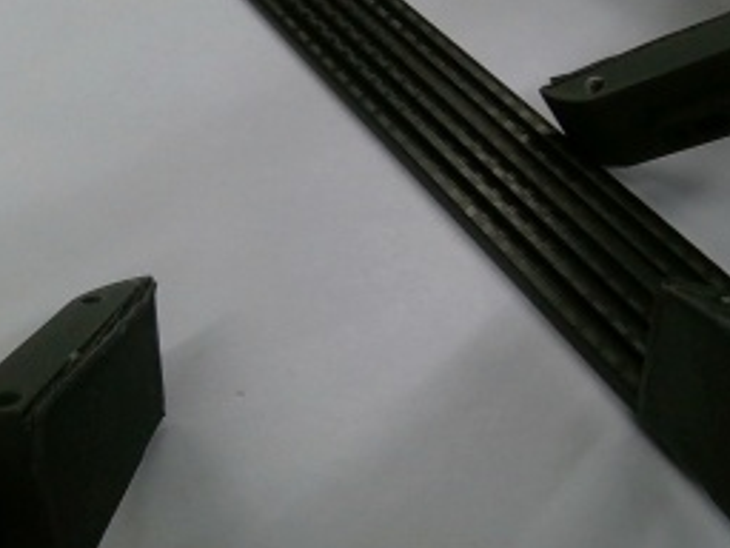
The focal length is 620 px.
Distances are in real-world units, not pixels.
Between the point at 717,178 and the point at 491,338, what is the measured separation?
2.72 inches

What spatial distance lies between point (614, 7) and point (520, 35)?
3.0 centimetres

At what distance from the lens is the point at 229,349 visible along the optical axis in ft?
0.36

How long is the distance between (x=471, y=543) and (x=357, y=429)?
26mm

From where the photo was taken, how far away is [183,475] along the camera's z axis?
0.10 metres

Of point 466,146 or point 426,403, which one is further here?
point 466,146

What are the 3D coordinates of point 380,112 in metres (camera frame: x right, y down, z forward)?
(0.003, -0.035, 0.134)

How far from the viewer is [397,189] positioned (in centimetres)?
12.9

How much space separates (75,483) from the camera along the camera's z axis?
6.5 cm

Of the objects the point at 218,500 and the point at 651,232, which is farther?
the point at 651,232

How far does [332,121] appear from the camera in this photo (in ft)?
0.44

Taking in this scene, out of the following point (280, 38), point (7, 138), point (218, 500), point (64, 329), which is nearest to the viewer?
point (64, 329)

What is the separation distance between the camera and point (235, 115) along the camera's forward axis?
0.13m

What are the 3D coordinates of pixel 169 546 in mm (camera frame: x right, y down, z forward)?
(-30, 42, 94)

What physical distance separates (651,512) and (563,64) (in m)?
0.10

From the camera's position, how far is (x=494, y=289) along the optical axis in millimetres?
121

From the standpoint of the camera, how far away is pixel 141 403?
0.266ft

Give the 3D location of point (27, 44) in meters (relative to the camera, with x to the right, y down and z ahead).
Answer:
(-0.076, -0.051, 0.136)

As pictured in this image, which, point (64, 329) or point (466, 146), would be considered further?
point (466, 146)

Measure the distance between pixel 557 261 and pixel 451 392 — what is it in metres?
0.03

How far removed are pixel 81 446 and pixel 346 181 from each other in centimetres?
7.8

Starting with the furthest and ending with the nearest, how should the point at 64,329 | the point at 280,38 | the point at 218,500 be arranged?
the point at 280,38, the point at 218,500, the point at 64,329

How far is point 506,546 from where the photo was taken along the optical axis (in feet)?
0.33
